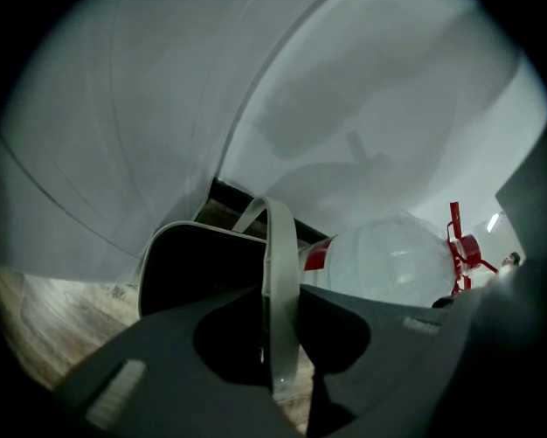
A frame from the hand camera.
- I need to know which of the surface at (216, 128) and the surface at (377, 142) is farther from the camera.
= surface at (377, 142)
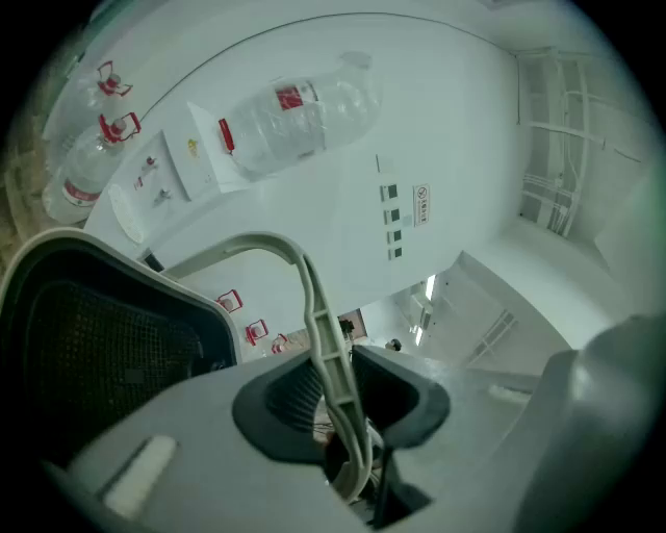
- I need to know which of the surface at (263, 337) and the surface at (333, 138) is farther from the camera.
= surface at (263, 337)
